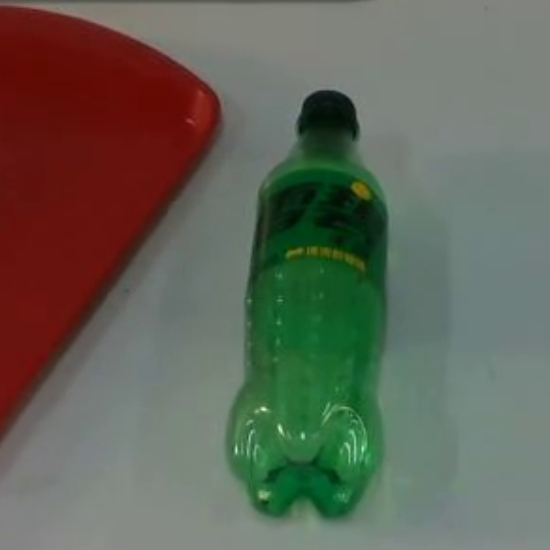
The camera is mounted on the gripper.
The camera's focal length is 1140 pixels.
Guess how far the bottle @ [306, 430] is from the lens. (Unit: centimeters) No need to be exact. 44 centimeters.
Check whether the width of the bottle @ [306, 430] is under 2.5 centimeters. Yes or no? no
